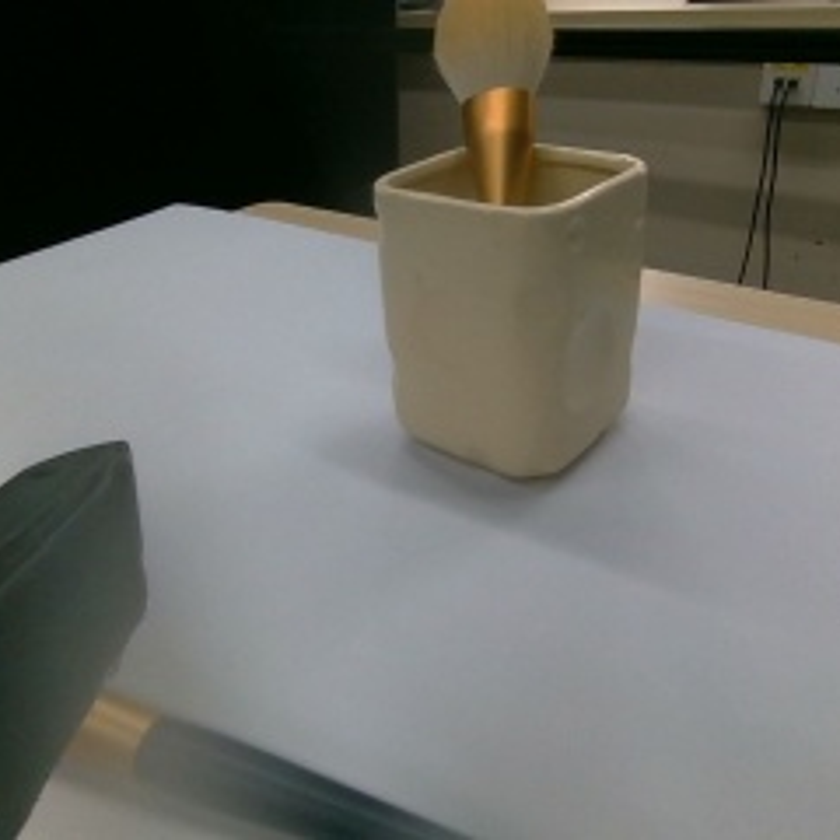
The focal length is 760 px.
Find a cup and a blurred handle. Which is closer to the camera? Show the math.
Cup: at (512, 334), depth: about 25.7 cm
Blurred handle: at (250, 785), depth: about 18.2 cm
Comparison: 18.2 < 25.7
Closer: blurred handle
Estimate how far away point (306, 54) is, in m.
1.39
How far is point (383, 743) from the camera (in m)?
0.20
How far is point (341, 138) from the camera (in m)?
1.47
